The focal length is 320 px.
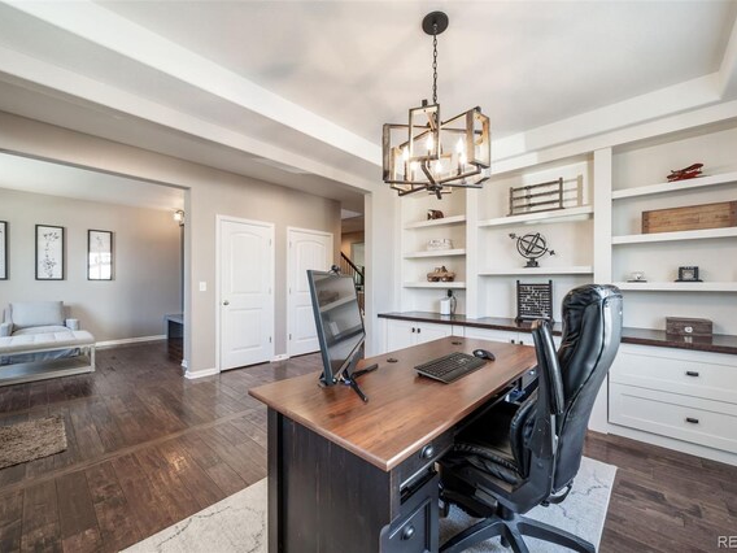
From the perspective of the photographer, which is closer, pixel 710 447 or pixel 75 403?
pixel 710 447

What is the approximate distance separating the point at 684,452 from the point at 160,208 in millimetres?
8229

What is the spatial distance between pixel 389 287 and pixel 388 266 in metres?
0.28

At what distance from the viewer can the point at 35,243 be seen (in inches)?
218

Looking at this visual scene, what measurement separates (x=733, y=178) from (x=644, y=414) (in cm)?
182

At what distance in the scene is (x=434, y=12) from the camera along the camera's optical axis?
5.61 feet

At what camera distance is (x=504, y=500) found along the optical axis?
3.87ft

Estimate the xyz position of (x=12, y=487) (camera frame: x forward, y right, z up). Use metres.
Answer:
(2.01, -2.08, -1.24)

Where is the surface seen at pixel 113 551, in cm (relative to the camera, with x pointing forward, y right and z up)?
(154, -116, -126)

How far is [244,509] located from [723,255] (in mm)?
3773

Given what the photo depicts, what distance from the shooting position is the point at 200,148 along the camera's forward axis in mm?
3595

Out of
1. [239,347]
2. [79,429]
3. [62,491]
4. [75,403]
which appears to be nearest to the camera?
[62,491]

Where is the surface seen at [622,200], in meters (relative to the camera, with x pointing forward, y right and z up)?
(2.76, 2.30, 0.69)

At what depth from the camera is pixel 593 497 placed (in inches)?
68.7

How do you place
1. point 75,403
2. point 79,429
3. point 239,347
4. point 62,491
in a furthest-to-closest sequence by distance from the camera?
point 239,347 → point 75,403 → point 79,429 → point 62,491

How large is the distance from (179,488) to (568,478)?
2106 millimetres

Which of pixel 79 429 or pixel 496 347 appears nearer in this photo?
pixel 496 347

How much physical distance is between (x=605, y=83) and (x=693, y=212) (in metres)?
1.21

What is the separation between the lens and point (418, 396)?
1.22m

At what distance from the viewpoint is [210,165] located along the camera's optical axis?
166 inches

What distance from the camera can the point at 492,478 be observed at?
122 centimetres

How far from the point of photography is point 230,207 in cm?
450
